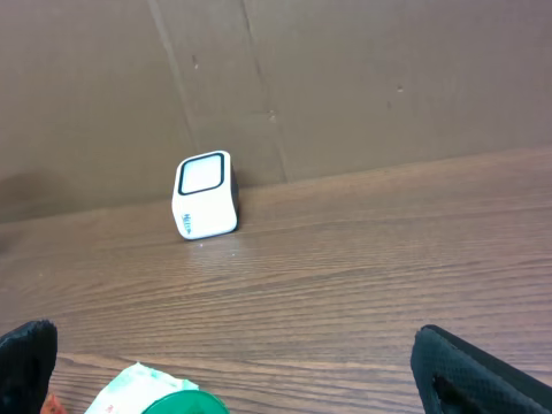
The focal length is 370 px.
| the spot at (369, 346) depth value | 0.313 m. |
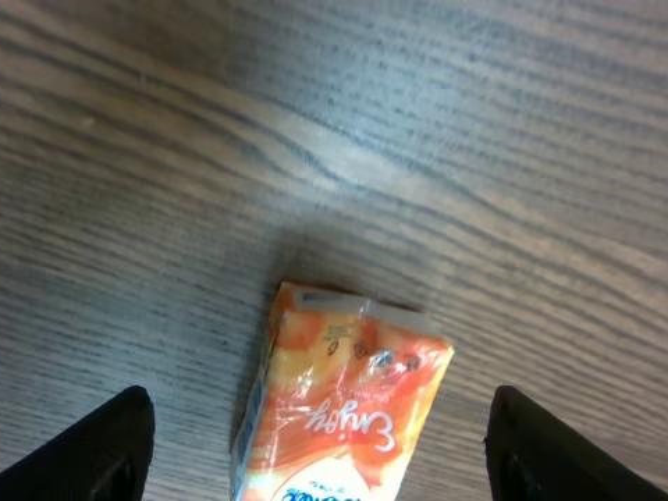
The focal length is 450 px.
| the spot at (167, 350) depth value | 0.146 m. |
